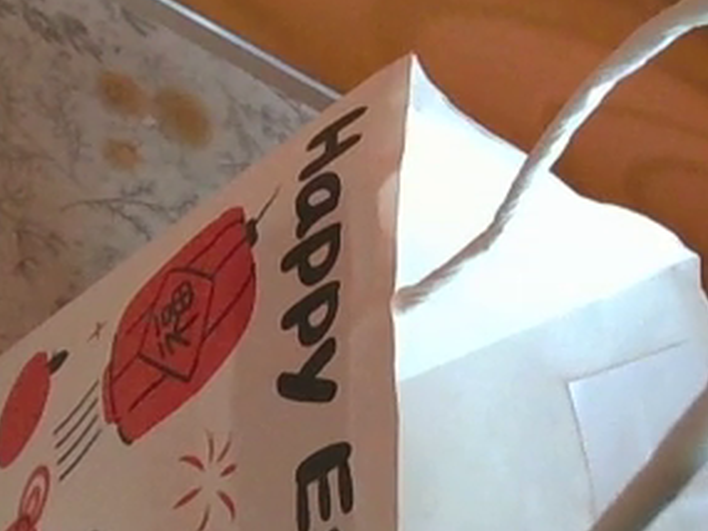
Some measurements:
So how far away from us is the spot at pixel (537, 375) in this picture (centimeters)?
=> 28.2 cm
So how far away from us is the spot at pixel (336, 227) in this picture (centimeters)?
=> 18.8 cm
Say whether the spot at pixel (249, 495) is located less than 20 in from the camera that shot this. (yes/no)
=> Yes
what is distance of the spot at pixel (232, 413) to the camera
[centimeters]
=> 19.4 cm
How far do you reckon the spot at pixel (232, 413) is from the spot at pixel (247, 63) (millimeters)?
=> 443 mm
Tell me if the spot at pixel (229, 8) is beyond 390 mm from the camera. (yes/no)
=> Yes
